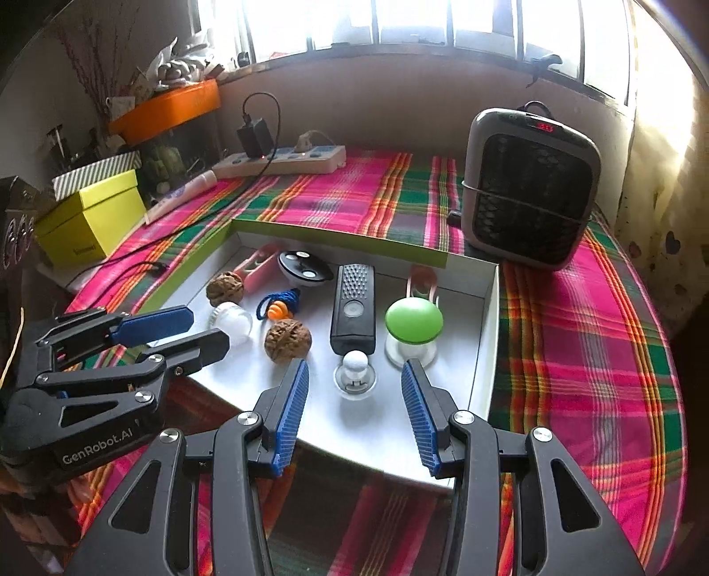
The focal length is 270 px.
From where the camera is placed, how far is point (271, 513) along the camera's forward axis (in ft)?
0.352

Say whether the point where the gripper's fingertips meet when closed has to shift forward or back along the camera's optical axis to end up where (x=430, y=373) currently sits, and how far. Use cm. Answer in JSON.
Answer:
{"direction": "forward", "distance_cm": 3.0}

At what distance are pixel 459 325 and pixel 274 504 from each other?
0.163m

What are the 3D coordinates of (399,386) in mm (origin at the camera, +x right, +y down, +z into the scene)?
(28, 53, 155)

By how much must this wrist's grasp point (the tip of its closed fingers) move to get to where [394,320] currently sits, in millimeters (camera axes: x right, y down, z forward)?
(23, -24, 23)

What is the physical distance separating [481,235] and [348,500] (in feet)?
0.722

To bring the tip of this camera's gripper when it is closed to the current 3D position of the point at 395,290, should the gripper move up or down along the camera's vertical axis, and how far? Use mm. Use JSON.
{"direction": "up", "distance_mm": 42}

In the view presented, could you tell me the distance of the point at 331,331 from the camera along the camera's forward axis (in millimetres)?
161

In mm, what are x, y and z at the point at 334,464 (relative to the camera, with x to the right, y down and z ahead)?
(-9, 88, 125)

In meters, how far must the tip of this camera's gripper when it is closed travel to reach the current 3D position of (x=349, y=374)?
0.013

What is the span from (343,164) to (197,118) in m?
0.366

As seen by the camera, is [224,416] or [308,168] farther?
[308,168]

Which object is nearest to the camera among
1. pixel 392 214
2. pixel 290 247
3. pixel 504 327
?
pixel 504 327

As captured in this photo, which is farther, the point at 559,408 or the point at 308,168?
the point at 308,168

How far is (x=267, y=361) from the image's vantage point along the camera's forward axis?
0.567 feet

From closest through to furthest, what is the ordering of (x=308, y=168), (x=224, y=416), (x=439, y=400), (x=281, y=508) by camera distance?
(x=439, y=400), (x=281, y=508), (x=224, y=416), (x=308, y=168)

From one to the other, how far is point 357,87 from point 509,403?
54.8 centimetres

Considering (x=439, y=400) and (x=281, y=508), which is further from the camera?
(x=281, y=508)

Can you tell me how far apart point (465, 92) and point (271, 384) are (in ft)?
1.756

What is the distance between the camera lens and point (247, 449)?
0.067 metres

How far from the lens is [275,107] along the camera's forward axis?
0.466 metres

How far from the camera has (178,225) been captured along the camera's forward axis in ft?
1.089

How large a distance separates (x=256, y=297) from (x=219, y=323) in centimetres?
5.1

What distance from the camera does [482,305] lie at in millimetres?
190

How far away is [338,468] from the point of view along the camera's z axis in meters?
0.123

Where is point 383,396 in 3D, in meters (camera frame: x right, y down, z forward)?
(0.018, 0.058, 0.152)

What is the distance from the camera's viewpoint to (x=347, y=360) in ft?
0.447
